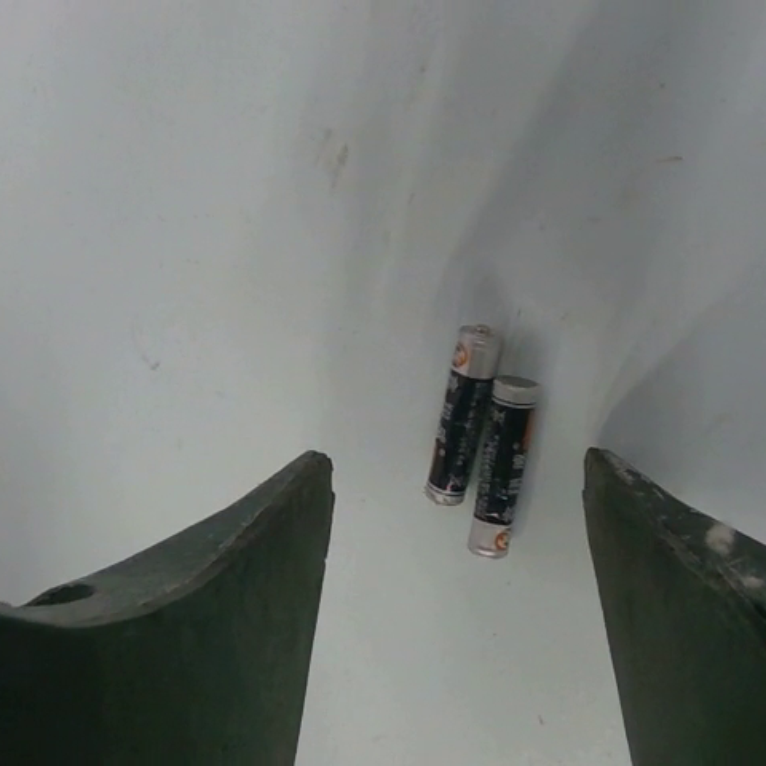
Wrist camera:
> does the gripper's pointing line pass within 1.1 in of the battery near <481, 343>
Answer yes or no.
yes
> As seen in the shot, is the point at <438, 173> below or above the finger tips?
above
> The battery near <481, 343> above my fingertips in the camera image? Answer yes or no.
yes
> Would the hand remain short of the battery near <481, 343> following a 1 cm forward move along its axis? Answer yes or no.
yes
